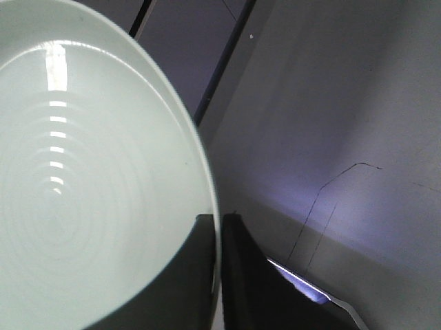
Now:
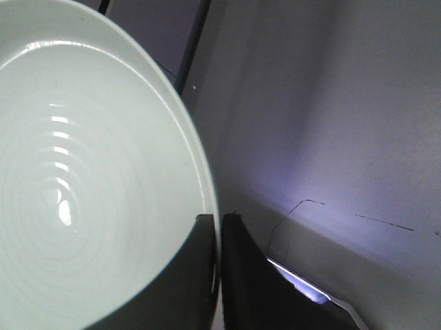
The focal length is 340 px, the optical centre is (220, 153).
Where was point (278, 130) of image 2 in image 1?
[342, 88]
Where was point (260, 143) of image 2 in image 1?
[320, 100]
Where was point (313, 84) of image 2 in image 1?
[388, 43]
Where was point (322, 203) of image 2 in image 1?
[382, 167]
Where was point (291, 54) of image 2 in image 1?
[367, 9]
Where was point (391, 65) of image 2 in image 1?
out of view
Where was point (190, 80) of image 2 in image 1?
[250, 28]
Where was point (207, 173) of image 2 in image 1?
moved
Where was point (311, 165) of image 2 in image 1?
[375, 127]
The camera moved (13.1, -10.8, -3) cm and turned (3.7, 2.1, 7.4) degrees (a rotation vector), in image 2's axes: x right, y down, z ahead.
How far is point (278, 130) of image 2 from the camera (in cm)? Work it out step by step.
In image 1: (342, 88)
Lens distortion: small
Corrected for the turn = (342, 88) rotated by (-3.7, -2.1, -7.4) degrees = (319, 97)
Disparity in x = 319 - 278 = 41 px
Pixels from centre = 319 - 220 = 99 px
Depth = (focal length · move right - pixels from centre · move ahead) / disparity = (340 · 13.1 - 99 · (-3)) / 41 = (4454 - (-297)) / 41 = 4751 / 41 = 115.9 cm
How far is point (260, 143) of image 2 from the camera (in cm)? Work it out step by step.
In image 1: (320, 100)
Lens distortion: small
Corrected for the turn = (320, 100) rotated by (-3.7, -2.1, -7.4) degrees = (300, 111)
Disparity in x = 300 - 260 = 40 px
Pixels from centre = 300 - 220 = 80 px
Depth = (focal length · move right - pixels from centre · move ahead) / disparity = (340 · 13.1 - 80 · (-3)) / 40 = (4454 - (-240)) / 40 = 4694 / 40 = 117.3 cm
